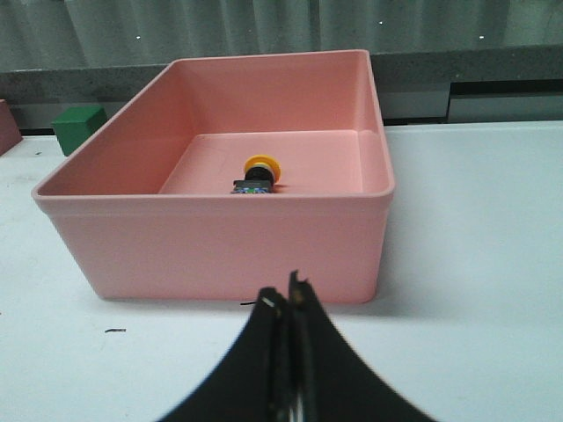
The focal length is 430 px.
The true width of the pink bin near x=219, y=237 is 9 inches.
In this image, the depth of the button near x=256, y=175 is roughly 17 inches.
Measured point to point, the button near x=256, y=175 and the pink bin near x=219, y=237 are 6 inches apart.
